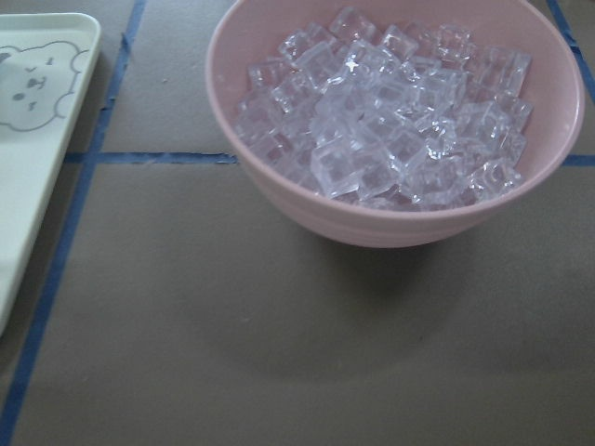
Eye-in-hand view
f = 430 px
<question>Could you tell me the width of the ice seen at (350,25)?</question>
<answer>My estimate is 2 cm.</answer>
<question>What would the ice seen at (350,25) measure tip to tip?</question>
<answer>My estimate is 3 cm.</answer>
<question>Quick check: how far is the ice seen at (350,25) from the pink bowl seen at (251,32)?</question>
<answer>Best guess: 7 cm.</answer>
